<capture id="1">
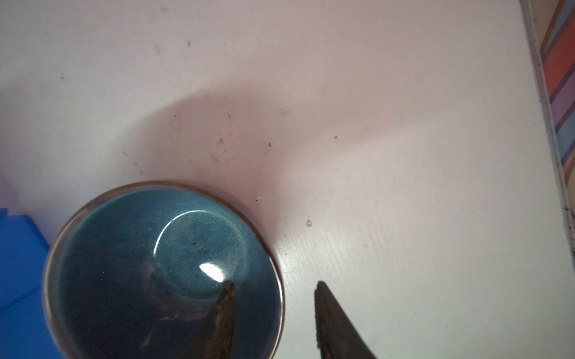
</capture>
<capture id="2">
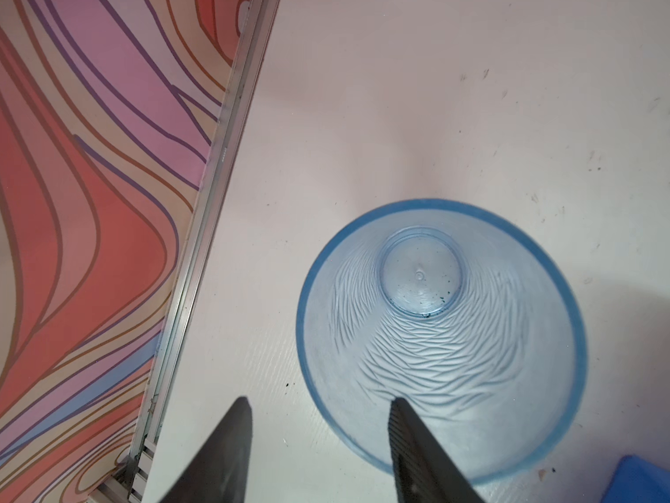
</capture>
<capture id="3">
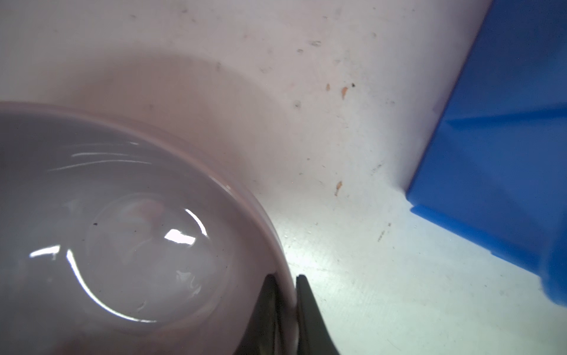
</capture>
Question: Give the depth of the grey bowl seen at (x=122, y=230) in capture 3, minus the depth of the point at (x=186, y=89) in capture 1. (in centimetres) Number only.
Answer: -5.2

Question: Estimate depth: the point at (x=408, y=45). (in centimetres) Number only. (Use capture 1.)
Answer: 15.6

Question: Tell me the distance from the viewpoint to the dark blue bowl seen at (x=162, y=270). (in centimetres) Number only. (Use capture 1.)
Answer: 17.1

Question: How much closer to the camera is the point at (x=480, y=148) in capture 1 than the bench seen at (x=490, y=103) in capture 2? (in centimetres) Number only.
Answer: 4.1

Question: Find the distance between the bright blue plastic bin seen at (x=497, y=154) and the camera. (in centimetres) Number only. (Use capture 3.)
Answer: 10.7

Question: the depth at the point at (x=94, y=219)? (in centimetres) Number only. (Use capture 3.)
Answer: 10.4

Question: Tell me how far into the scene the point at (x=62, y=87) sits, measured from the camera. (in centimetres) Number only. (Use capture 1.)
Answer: 16.1

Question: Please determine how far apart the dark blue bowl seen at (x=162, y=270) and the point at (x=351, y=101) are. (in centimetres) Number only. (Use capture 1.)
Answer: 20.5

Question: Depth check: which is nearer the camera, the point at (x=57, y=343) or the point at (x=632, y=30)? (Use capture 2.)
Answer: point at (x=632, y=30)

